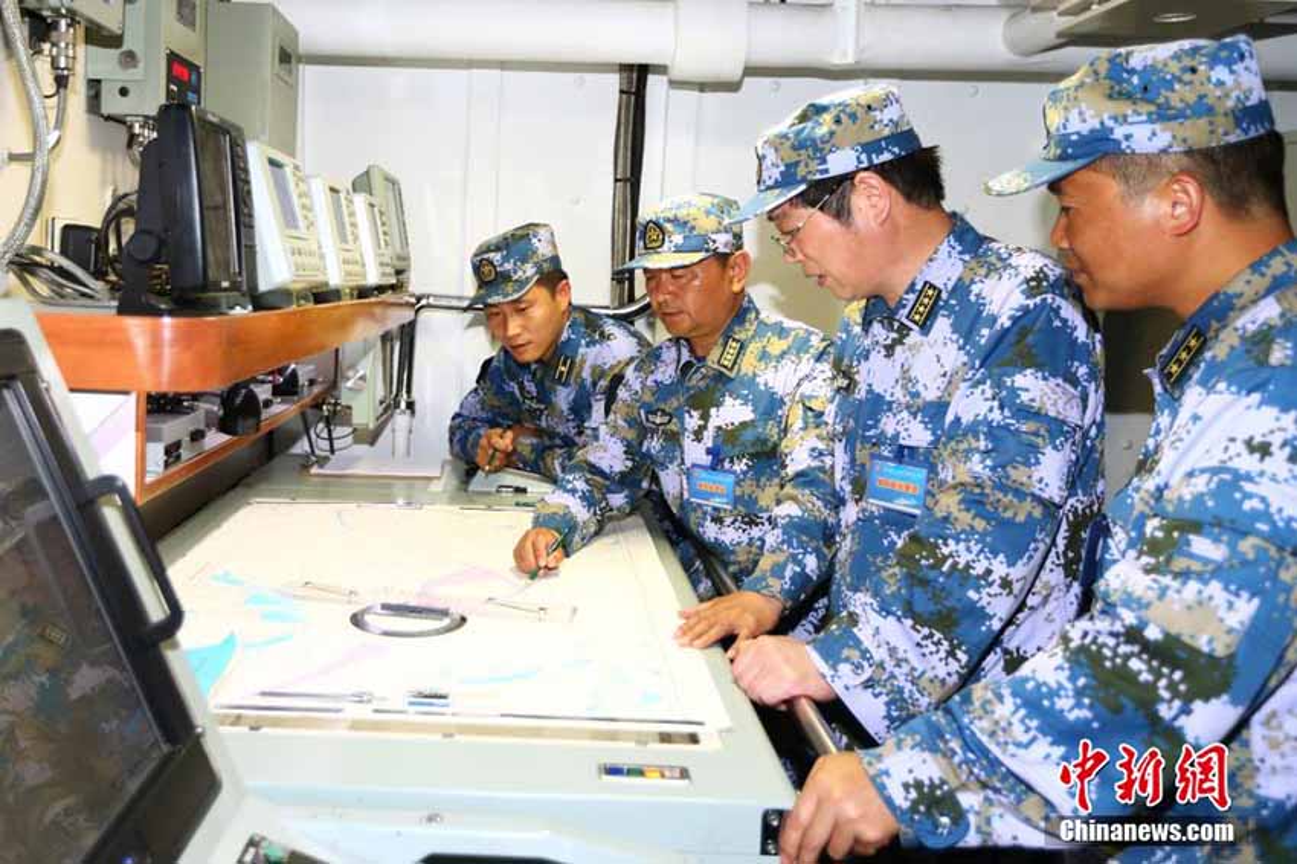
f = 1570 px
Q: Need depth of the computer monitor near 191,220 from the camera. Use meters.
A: That's 1.79 m.
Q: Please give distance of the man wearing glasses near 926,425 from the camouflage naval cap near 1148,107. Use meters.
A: Best guess: 0.52 m.
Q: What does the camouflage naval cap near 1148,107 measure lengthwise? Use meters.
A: 0.30 m, roughly.
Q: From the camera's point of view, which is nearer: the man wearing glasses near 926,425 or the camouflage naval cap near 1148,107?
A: The camouflage naval cap is in front.
